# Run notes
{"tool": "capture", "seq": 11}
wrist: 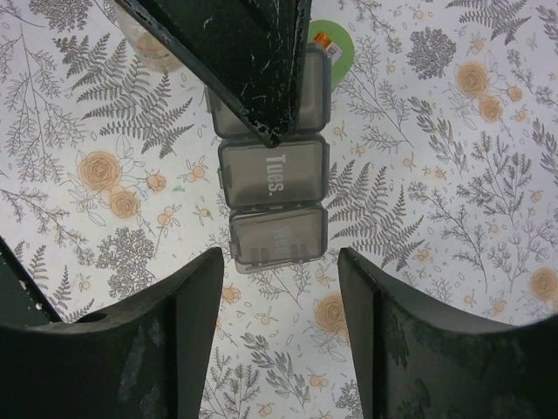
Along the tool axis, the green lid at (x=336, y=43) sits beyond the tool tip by 0.192 meters.
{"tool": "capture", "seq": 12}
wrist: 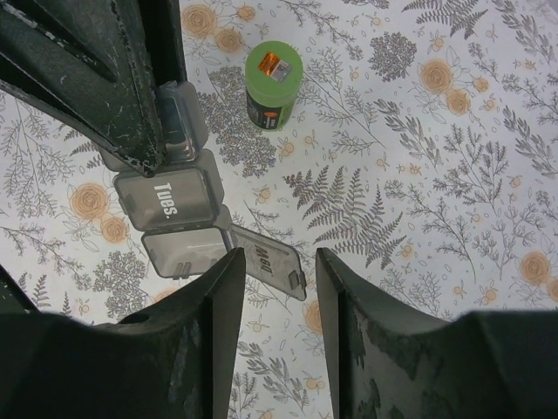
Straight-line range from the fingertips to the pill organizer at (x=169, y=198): 0.052 meters.
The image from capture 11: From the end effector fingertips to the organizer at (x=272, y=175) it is 0.041 meters.
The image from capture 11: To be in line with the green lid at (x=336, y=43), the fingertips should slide 0.045 meters to the right.
